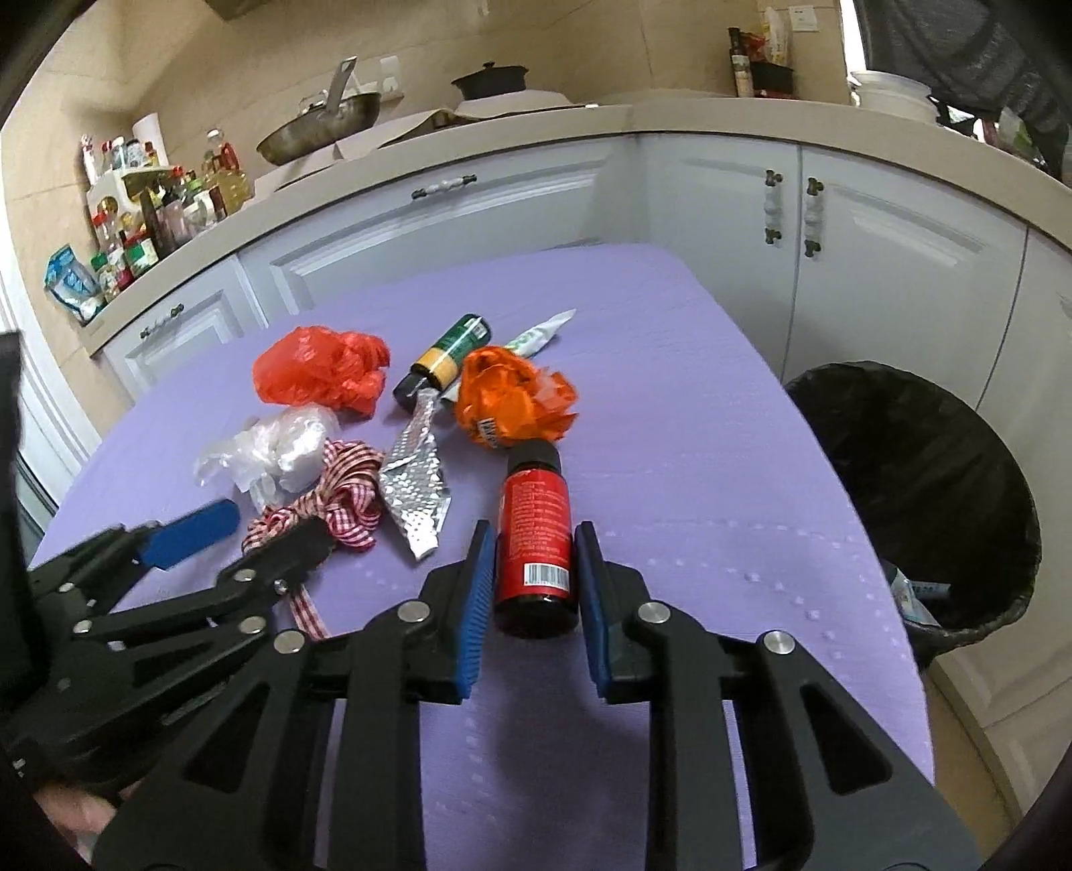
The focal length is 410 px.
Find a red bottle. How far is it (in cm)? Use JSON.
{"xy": [534, 585], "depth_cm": 10.0}
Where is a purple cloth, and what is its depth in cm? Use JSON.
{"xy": [705, 485], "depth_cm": 14.9}
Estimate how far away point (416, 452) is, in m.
0.172
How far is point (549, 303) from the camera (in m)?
0.297
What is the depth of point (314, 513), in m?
0.150
